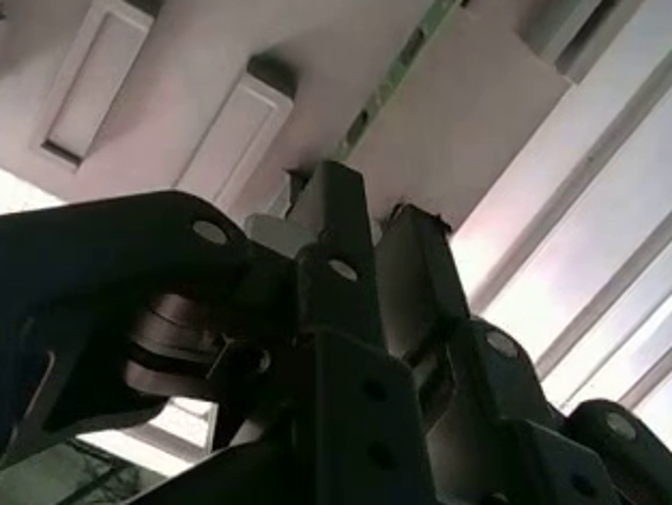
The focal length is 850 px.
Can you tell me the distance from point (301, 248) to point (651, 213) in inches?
8.03

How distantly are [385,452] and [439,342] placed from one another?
0.158ft

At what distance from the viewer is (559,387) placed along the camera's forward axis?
13.23 inches

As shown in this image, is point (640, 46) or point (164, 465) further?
point (164, 465)

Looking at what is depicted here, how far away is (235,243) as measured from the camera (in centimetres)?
12.0

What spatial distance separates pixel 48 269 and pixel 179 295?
0.070ft

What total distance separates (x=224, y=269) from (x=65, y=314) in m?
0.027

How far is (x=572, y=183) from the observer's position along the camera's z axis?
0.962 feet

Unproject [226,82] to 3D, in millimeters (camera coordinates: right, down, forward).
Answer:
(-34, -52, 265)

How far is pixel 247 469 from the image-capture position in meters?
0.085

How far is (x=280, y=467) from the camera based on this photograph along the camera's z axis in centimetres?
8.7

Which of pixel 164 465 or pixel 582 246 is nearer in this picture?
pixel 582 246

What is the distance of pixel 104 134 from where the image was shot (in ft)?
0.889

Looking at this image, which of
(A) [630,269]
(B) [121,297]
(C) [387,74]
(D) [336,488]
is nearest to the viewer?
(D) [336,488]

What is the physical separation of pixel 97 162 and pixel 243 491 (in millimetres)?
212

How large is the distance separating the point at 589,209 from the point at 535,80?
5.5cm

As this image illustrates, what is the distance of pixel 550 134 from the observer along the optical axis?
11.17 inches

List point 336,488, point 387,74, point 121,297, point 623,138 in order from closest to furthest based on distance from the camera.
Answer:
point 336,488, point 121,297, point 387,74, point 623,138

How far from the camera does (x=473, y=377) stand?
119mm

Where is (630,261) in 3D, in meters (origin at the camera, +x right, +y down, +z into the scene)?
(0.106, 0.003, 0.308)

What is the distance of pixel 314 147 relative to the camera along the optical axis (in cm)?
27.6

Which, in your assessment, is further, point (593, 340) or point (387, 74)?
point (593, 340)

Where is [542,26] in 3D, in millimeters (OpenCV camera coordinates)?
(60, -65, 250)
